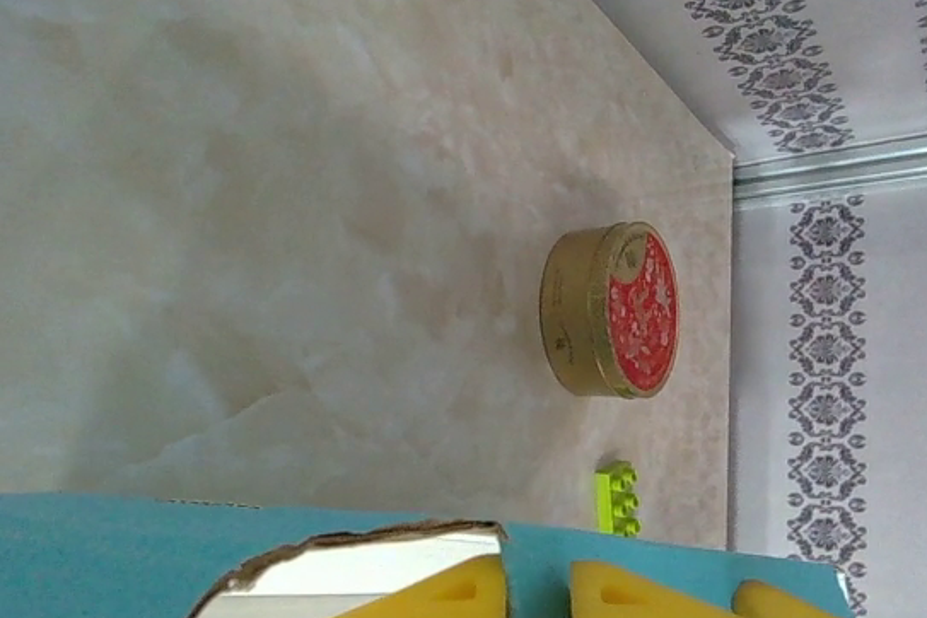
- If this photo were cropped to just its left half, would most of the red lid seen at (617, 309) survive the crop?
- No.
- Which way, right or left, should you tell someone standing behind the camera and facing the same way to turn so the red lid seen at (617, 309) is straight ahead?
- Right.
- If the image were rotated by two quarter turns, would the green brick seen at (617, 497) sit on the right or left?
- Left.
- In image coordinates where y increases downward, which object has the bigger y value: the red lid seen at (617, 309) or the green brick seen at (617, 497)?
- The green brick.
